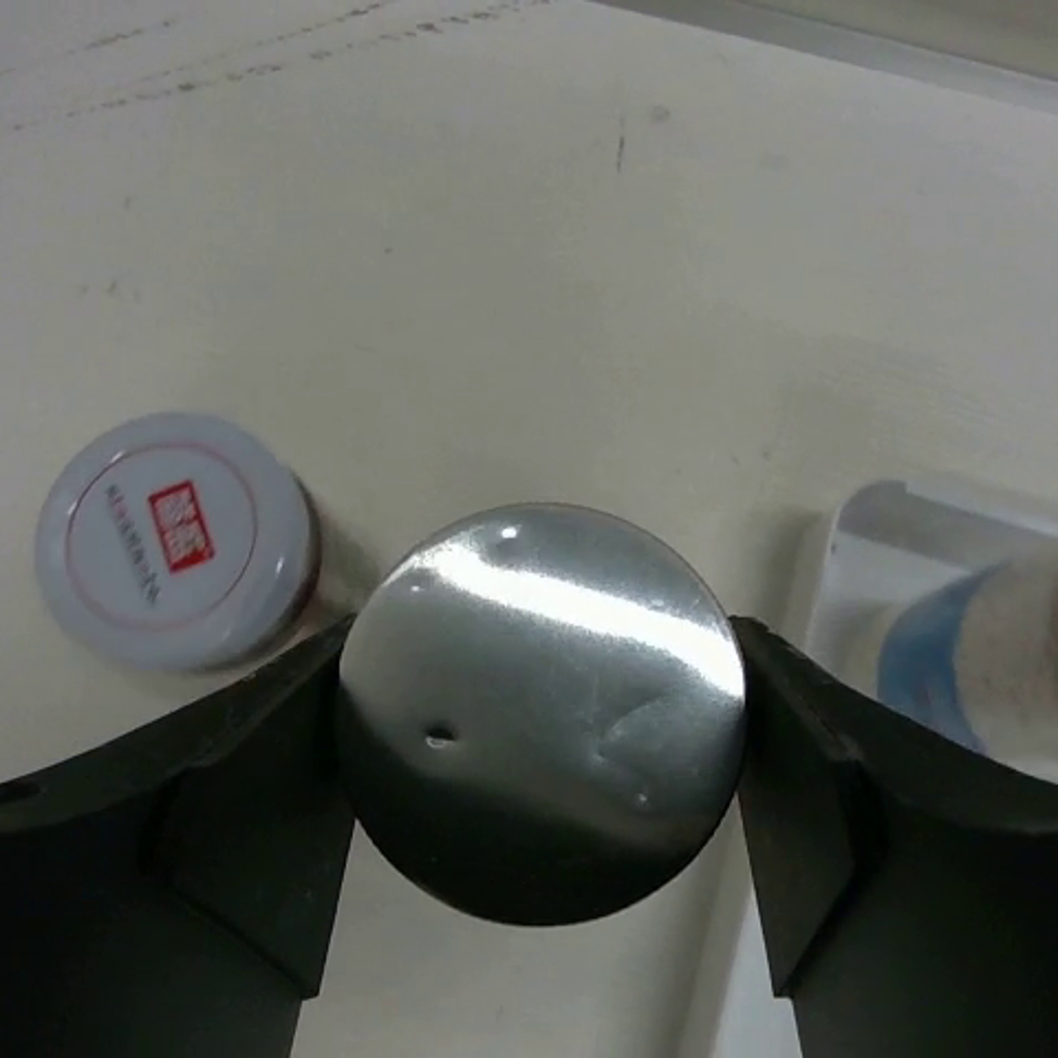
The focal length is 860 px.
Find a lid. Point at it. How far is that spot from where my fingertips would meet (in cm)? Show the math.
Where the fingertips would meet: at (548, 637), depth: about 14.9 cm
Lid: at (175, 538), depth: about 19.8 cm
Forward = object depth - fingertip depth = 19.8 - 14.9 = 4.9 cm
Right of the fingertips: about -8.8 cm
Down from the fingertips: about -1.7 cm
Straight-line distance = sqrt(forward^2 + right^2 + down^2) = sqrt(4.9^2 + (-8.8)^2 + (-1.7)^2) = 10.2 cm
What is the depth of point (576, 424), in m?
0.306
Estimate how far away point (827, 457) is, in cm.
30.4
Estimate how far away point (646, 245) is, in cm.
32.4
